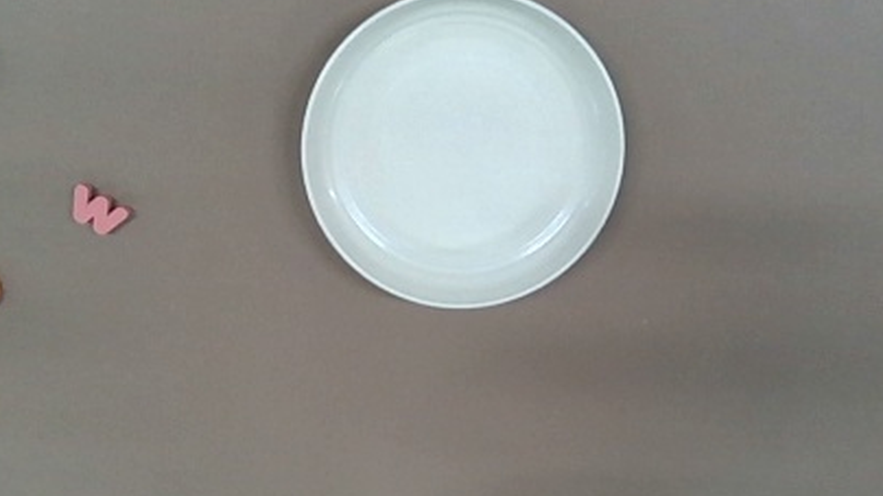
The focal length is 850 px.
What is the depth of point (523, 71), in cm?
52.3
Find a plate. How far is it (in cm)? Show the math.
Position in the image: (462, 149)
Opposite edges: (302, 147), (624, 147)
Size in pixels = 624 - 302 = 322 px
Physical size ≈ 19.8 cm
Depth = focal length × physical size / size in pixels = 850 × 19.8 / 322 = 52.3 cm
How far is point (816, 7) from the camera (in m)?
0.52
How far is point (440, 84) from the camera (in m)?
0.52
